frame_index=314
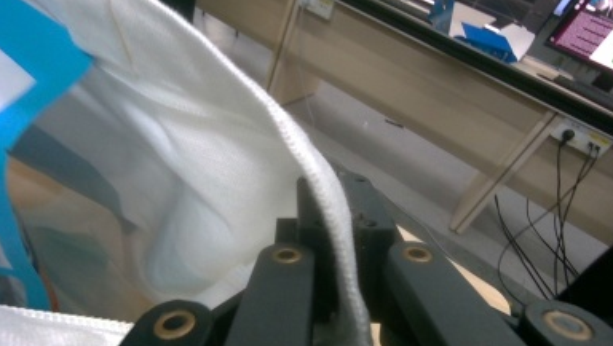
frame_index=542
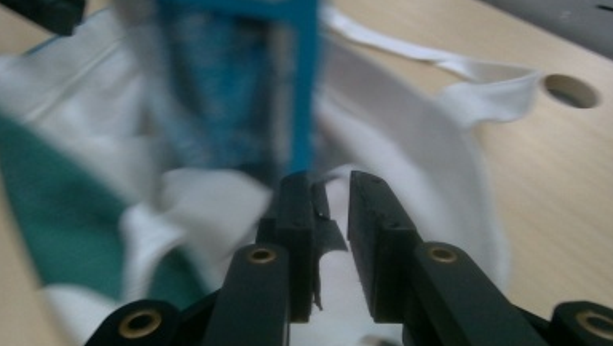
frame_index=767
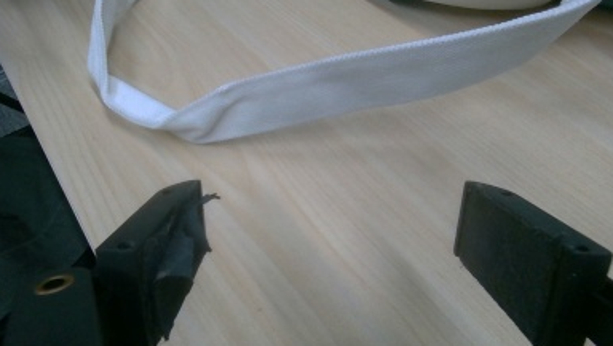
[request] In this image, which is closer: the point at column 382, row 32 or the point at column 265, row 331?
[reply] the point at column 265, row 331
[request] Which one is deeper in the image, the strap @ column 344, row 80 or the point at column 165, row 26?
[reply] the point at column 165, row 26
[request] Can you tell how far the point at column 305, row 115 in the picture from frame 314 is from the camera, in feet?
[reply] approx. 6.9 ft
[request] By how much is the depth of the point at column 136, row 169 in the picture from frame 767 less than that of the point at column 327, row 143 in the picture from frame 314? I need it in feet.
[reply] 5.9 ft
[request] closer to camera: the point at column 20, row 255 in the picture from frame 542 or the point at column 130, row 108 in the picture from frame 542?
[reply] the point at column 20, row 255 in the picture from frame 542
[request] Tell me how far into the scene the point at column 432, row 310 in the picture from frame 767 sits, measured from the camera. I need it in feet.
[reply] approx. 0.4 ft
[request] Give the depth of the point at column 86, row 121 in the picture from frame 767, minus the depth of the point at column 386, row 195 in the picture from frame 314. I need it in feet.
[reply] -5.3 ft
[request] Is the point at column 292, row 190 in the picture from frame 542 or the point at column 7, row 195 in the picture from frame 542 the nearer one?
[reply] the point at column 292, row 190 in the picture from frame 542
